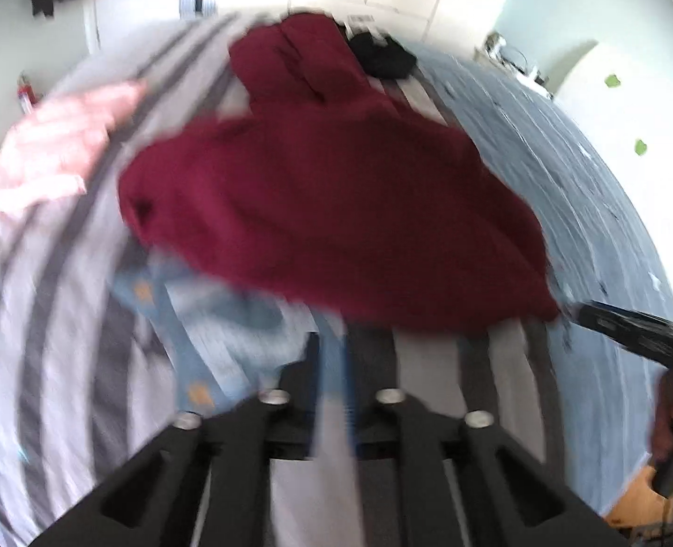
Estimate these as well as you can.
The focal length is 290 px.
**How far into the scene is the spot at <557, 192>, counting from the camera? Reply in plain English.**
The range from the camera to the spot at <557, 192> is 45.1 centimetres.

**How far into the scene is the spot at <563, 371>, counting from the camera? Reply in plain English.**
The range from the camera to the spot at <563, 371> is 26.0 centimetres.

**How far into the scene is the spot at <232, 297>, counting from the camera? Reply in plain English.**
The range from the camera to the spot at <232, 297> is 22.6 centimetres.

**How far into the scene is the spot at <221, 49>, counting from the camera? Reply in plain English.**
The range from the camera to the spot at <221, 49> is 48.3 centimetres.

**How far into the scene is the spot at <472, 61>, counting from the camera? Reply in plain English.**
The range from the camera to the spot at <472, 61> is 83.6 centimetres.

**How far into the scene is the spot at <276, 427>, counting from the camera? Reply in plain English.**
The range from the camera to the spot at <276, 427> is 7.3 centimetres.

